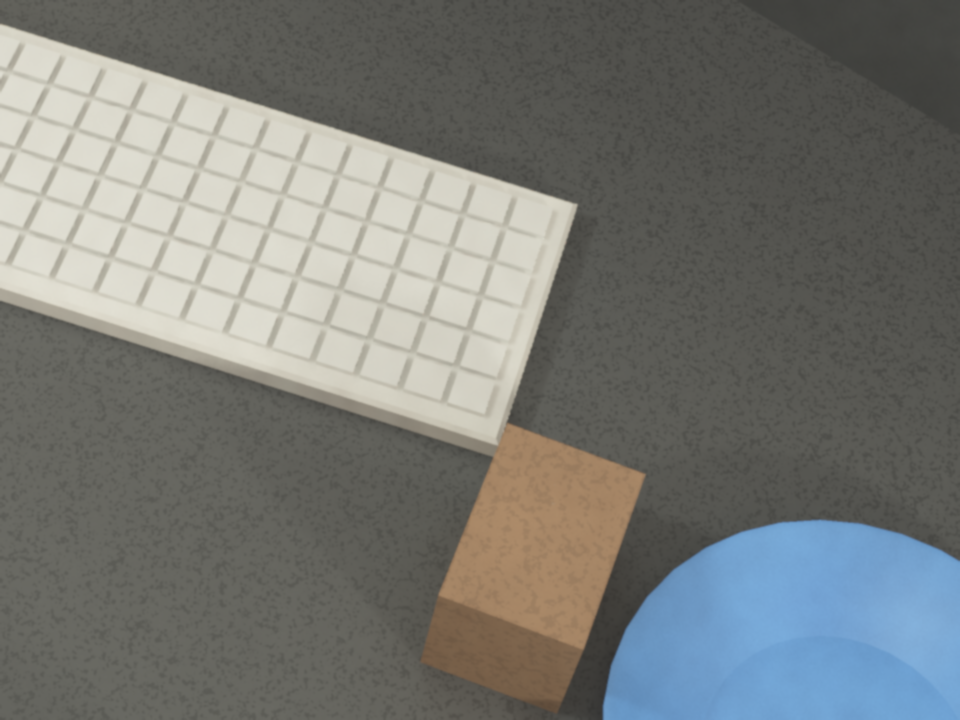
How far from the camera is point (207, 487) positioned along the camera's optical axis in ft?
3.032

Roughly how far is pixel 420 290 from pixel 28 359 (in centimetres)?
16.6

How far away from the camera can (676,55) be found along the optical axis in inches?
42.35

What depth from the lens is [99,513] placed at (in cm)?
91.2

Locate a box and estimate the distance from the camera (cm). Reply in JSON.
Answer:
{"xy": [531, 568], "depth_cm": 85.4}

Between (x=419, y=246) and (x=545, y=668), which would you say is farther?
(x=419, y=246)

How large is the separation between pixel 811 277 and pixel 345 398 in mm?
224

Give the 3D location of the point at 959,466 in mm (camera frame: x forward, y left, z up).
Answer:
(977, -206, -46)

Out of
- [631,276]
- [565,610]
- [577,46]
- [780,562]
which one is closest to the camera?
[565,610]

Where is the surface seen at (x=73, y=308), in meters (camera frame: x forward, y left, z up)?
(0.945, 0.169, 0.021)

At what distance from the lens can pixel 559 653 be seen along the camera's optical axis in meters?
0.849

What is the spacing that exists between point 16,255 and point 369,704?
0.241m

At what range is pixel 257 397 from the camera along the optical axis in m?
0.949

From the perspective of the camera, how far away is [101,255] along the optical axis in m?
0.958

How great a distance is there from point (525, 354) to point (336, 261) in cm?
9.0

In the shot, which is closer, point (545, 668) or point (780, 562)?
point (545, 668)

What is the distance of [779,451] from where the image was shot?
38.16 inches

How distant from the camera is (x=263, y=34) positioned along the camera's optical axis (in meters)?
1.049
